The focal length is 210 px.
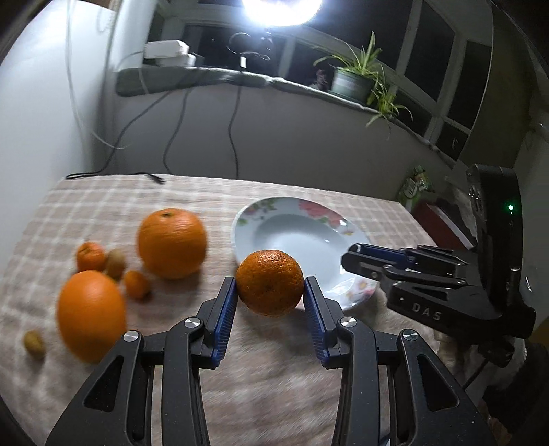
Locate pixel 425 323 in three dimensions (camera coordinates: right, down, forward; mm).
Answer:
(92, 56, 91)

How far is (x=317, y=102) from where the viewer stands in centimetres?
53.8

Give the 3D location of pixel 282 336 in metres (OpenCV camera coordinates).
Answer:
(0.011, 0.098, 0.174)

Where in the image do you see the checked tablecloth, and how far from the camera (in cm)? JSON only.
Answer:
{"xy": [102, 199], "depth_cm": 24.6}

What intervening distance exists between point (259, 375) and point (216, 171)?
58.6 cm

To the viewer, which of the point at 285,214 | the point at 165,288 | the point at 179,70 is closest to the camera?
the point at 165,288

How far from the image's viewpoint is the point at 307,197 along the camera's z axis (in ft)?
1.27

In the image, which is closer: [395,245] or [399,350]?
[399,350]

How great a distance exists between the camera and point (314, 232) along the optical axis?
28.9cm

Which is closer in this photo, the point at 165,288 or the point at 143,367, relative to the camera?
the point at 143,367

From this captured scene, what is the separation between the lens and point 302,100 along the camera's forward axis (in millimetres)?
527

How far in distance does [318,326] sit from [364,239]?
218mm

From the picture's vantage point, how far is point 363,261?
0.547ft

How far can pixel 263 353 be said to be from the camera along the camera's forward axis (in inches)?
6.18

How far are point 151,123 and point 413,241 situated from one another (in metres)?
0.71

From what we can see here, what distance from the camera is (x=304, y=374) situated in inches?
5.80

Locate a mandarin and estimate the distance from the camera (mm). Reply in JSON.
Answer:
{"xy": [269, 282], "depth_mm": 103}

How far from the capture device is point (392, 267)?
142 mm

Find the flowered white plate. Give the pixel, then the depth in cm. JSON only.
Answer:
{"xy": [292, 228], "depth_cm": 28.5}

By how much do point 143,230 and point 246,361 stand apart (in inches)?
5.70
